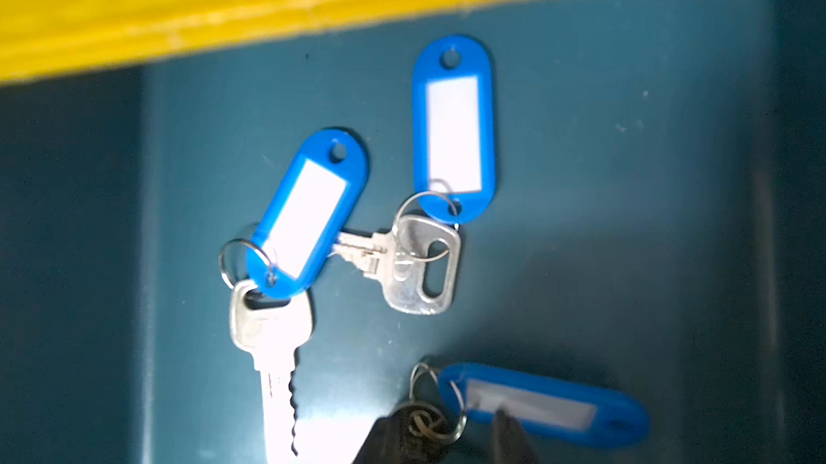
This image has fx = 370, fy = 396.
> Ranked by vertical place in the image, with rank 1 nearest the top edge, which of the blue tag at (452, 66) or the blue-tagged key at (324, 179) has the lower-numbered rank? Format: JSON
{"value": "the blue tag"}
> If you walked around to the far side and faced the camera, would the blue tag at (452, 66) be on your right or left relative to the blue-tagged key at (324, 179)? Format: JSON
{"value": "left"}
> A guess about which side of the blue-tagged key at (324, 179) the blue tag at (452, 66) is on turned out incorrect. Which side was guessed, left or right? Format: JSON
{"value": "left"}
